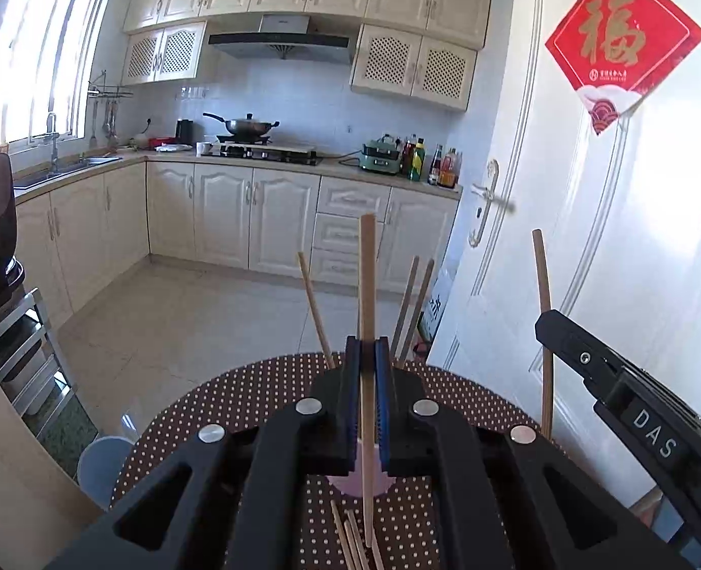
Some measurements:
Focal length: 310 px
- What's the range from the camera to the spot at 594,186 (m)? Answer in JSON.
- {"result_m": 0.406}
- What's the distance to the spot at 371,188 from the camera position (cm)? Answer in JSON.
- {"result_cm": 169.8}
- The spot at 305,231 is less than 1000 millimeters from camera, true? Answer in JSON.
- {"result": false}
